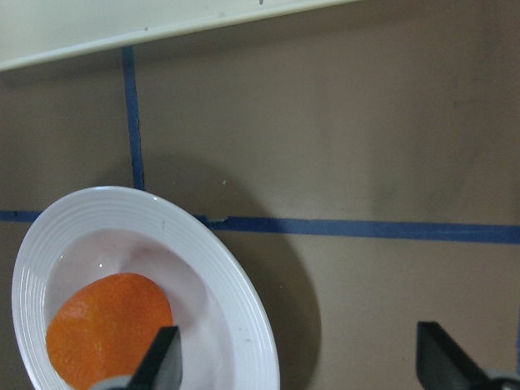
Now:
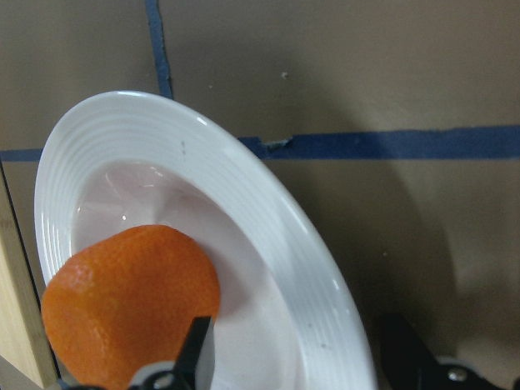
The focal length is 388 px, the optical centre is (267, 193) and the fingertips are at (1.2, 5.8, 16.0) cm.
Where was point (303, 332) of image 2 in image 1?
[235, 334]
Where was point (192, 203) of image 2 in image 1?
[154, 257]
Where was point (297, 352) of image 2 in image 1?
[228, 352]
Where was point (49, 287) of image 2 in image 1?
[60, 317]
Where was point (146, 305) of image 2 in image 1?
[132, 326]
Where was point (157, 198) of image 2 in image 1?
[124, 254]
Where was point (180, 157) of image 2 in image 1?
[160, 230]
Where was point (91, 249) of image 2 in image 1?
[89, 290]
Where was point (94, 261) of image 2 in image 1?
[96, 298]
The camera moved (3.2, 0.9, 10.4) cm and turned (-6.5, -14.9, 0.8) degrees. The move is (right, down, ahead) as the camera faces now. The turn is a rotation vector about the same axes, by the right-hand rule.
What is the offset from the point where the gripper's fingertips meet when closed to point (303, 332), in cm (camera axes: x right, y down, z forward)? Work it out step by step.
In image 1: (235, 334)
Lens distortion: small
Without the rotation = (235, 334) rotated by (6.5, 14.9, -0.8) degrees = (338, 287)
Disparity in y = 287 − 332 = -45 px
Pixels from centre = 287 − 193 = 94 px
Depth = (focal length × move down − pixels from centre × move ahead) ÷ disparity = (388 × 0.9 − 94 × 10.4) ÷ (-45) = (349.2 − 977.6) ÷ (-45) = -628.4 ÷ (-45) = 14.0 cm
Right of the camera = (x − centre x) × depth ÷ focal length = (303 − 267) × 14.0 ÷ 388 = 1.3 cm
Down from the camera = (y − centre y) × depth ÷ focal length = (332 − 193) × 14.0 ÷ 388 = 5.0 cm
Offset = (right, down, depth) − fingertips = (1.3, 5.0, 14.0) − (1.2, 5.8, 16.0) = (0.1, -0.8, -2.0) cm
Is that point where the fingertips would close? yes
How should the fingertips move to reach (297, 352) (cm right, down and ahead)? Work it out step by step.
In image 1: (228, 352)
Lens distortion: small
Without the rotation = (228, 352) rotated by (6.5, 14.9, -0.8) degrees = (331, 303)
Disparity in y = 303 − 352 = -49 px
Pixels from centre = 303 − 193 = 110 px
Depth = (focal length × move down − pixels from centre × move ahead) ÷ disparity = (388 × 0.9 − 110 × 10.4) ÷ (-49) = (349.2 − 1144) ÷ (-49) = -794.8 ÷ (-49) = 16.2 cm
Right of the camera = (x − centre x) × depth ÷ focal length = (297 − 267) × 16.2 ÷ 388 = 1.3 cm
Down from the camera = (y − centre y) × depth ÷ focal length = (352 − 193) × 16.2 ÷ 388 = 6.6 cm
Offset = (right, down, depth) − fingertips = (1.3, 6.6, 16.2) − (1.2, 5.8, 16.0) = (0.1, 0.8, 0.2) cm
Is that point where the fingertips would close? yes
